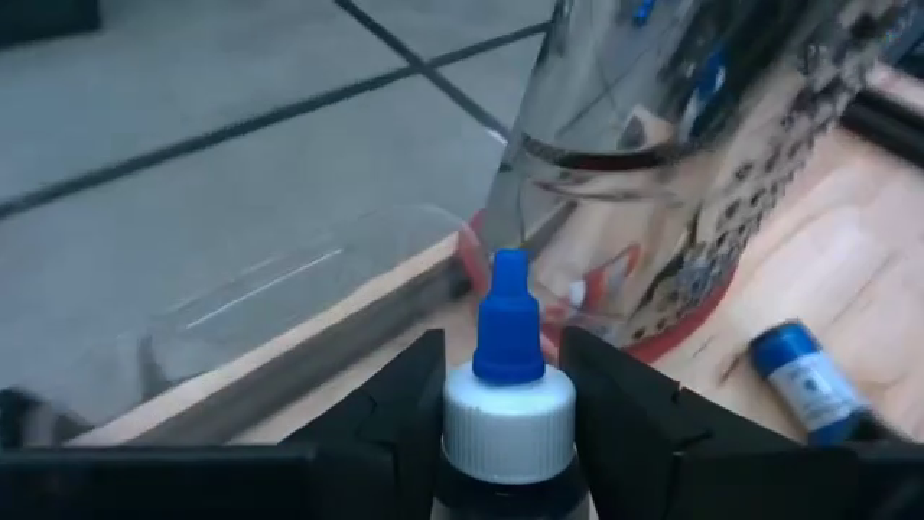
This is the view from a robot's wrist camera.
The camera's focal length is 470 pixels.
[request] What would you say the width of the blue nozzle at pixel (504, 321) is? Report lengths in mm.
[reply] It measures about 11 mm.
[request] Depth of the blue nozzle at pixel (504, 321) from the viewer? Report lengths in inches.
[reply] Estimated at 3.4 in.
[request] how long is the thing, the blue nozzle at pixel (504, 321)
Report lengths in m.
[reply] Estimated 0.027 m.
